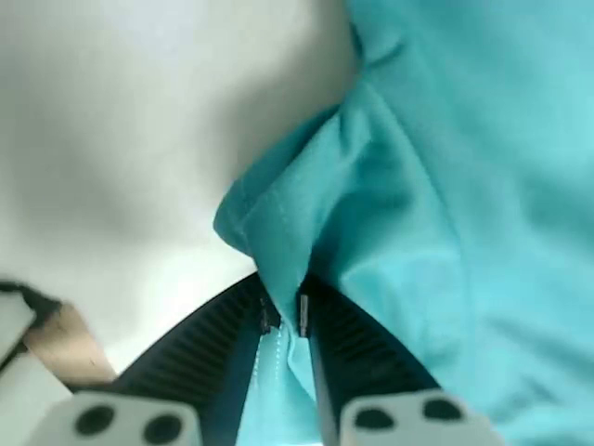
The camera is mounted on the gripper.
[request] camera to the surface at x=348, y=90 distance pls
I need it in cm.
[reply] About 11.1 cm from the camera.
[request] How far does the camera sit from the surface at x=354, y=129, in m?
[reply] Looks like 0.116 m.
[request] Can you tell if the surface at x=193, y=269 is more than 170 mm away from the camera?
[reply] No
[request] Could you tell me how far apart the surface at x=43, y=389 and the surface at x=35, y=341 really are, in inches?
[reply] Somewhere around 0.8 in.
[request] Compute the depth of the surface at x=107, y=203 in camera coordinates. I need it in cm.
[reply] Looks like 12.3 cm.
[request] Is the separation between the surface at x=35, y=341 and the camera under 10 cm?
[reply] No
